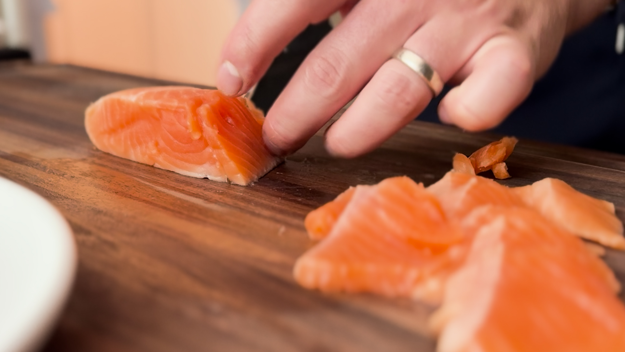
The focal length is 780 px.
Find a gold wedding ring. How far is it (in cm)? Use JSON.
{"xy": [421, 69], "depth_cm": 28.8}
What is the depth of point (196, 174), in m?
0.331
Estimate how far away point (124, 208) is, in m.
0.296
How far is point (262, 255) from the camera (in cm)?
26.1
